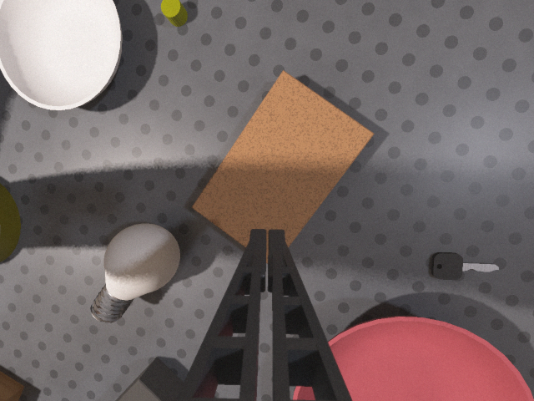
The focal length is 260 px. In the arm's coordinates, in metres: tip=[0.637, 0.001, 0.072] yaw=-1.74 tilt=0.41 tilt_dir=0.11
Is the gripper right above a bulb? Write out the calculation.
Bulb: at (135, 268)
Spot straight below the gripper: (278, 215)
Error right in the image: about -0.096 m
Error up in the image: about -0.036 m
Image right, in the arm's axes = (cos(yaw), sin(yaw)) = (cos(-1.74), sin(-1.74)) = (-0.168, -0.986)
Image up, in the arm's axes = (-sin(yaw), cos(yaw)) = (0.986, -0.168)
Move = error right * image right + error up * image up = -0.096 * (-0.168, -0.986) + (-0.036) * (0.986, -0.168) = (-0.019, 0.101) m
New position = tip + move = (0.637, 0.001) + (-0.019, 0.101) = (0.618, 0.102) m
Length of the move = sqrt((-0.019)^2 + 0.101^2) = 0.103 m
Lined up (within 0.02 m)? 0.103 >= 0.02, so no
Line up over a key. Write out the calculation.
Key: at (455, 266)
Spot straight below the gripper: (278, 215)
Error right in the image: about 0.135 m
Error up in the image: about -0.038 m
Image right, in the arm's axes = (cos(yaw), sin(yaw)) = (cos(-1.74), sin(-1.74)) = (-0.168, -0.986)
Image up, in the arm's axes = (-sin(yaw), cos(yaw)) = (0.986, -0.168)
Move = error right * image right + error up * image up = 0.135 * (-0.168, -0.986) + (-0.038) * (0.986, -0.168) = (-0.060, -0.127) m
New position = tip + move = (0.637, 0.001) + (-0.060, -0.127) = (0.577, -0.126) m
Length of the move = sqrt((-0.060)^2 + (-0.127)^2) = 0.140 m
Lined up before moving (within 0.02 m)? 0.140 >= 0.02, so no
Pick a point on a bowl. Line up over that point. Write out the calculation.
Bowl: at (59, 49)
Spot straight below the gripper: (278, 215)
Error right in the image: about -0.192 m
Error up in the image: about 0.134 m
Image right, in the arm's axes = (cos(yaw), sin(yaw)) = (cos(-1.74), sin(-1.74)) = (-0.168, -0.986)
Image up, in the arm's axes = (-sin(yaw), cos(yaw)) = (0.986, -0.168)
Move = error right * image right + error up * image up = -0.192 * (-0.168, -0.986) + 0.134 * (0.986, -0.168) = (0.164, 0.167) m
New position = tip + move = (0.637, 0.001) + (0.164, 0.167) = (0.801, 0.168) m
Length of the move = sqrt(0.164^2 + 0.167^2) = 0.234 m
Lined up before moving (within 0.02 m)? 0.234 >= 0.02, so no
